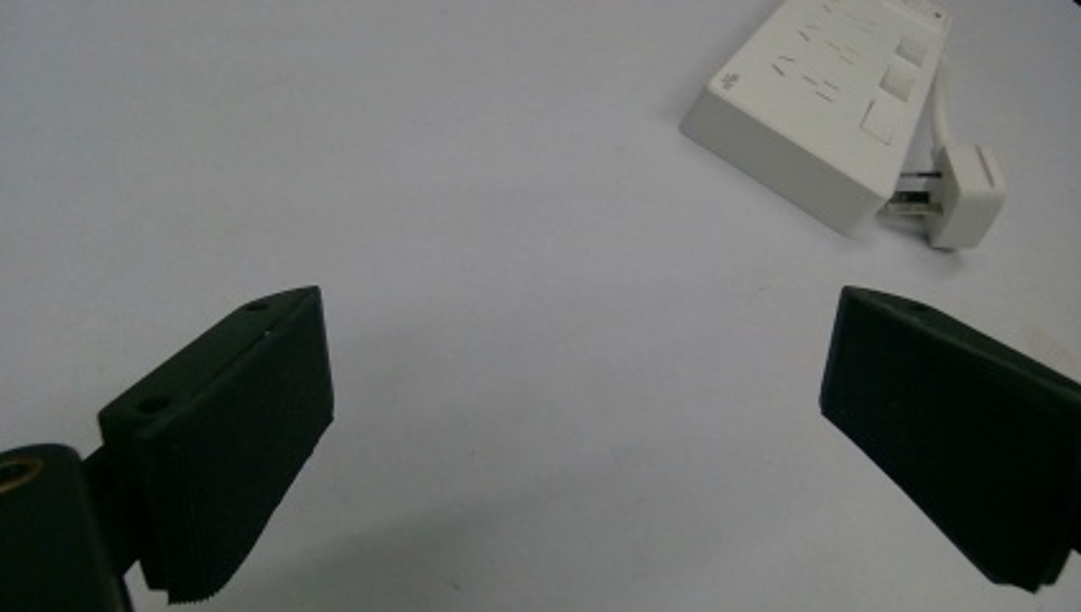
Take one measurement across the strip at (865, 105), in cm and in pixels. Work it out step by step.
True span: about 12.6 cm
Edges: (752, 33), (1006, 195)
Span in pixels = sqrt((1006 - 752)^2 + (195 - 33)^2) = 301 px
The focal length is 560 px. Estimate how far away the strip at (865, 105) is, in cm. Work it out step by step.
Depth = focal length * true span / span in pixels = 560 * 12.6 / 301 = 23.4 cm
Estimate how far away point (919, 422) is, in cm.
8.0
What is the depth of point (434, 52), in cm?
23.2
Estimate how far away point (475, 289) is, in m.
0.173
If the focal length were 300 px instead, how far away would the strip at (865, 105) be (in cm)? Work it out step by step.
Depth = focal length * true span / span in pixels = 300 * 12.6 / 301 = 12.6 cm
